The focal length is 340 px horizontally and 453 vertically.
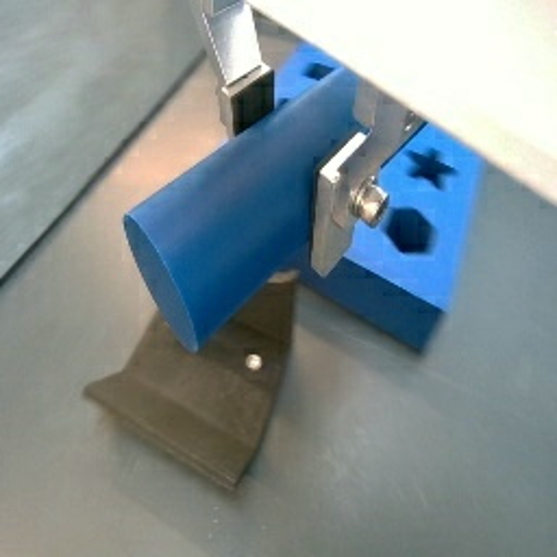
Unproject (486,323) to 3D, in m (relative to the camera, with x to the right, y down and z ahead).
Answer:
(0.188, 0.029, 0.295)

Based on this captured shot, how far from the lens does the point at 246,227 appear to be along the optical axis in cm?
10.8

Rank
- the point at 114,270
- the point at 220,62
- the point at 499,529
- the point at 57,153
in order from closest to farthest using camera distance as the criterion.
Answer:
1. the point at 220,62
2. the point at 499,529
3. the point at 114,270
4. the point at 57,153

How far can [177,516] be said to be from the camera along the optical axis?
23.0 cm

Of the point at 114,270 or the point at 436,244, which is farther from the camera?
the point at 114,270

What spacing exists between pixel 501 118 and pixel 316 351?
0.242 meters

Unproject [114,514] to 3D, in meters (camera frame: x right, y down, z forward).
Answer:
(-0.109, 0.122, 0.231)

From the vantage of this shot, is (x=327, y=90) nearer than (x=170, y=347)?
Yes

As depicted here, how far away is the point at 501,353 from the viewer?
0.282m

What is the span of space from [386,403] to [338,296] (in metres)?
0.077

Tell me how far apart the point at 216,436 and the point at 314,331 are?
0.346 ft

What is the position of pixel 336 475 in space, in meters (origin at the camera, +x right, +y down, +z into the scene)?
(0.045, 0.105, 0.241)

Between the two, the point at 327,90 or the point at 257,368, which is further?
the point at 257,368

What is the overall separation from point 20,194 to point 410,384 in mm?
388

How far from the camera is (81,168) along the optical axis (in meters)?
0.375

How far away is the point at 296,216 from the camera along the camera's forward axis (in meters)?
0.118

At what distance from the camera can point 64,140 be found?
0.368 m

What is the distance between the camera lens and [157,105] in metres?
0.449

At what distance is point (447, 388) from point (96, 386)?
10.48 inches

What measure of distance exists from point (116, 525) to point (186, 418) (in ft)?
0.222

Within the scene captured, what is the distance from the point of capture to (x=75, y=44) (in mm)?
391

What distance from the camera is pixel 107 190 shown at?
1.249 ft

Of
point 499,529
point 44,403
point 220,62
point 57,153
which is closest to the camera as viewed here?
point 220,62
